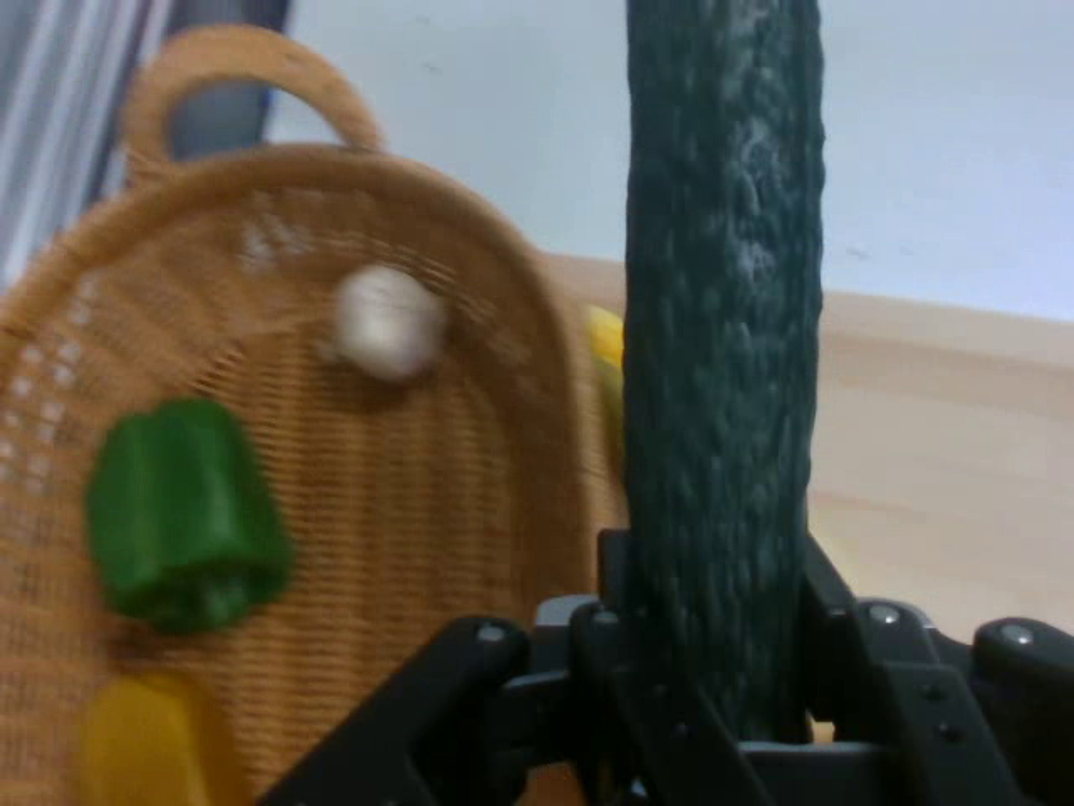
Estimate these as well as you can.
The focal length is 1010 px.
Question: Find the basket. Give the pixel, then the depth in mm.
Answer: (438, 506), 425 mm

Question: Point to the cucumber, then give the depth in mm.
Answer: (722, 336), 141 mm

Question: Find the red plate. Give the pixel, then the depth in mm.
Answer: not in this picture

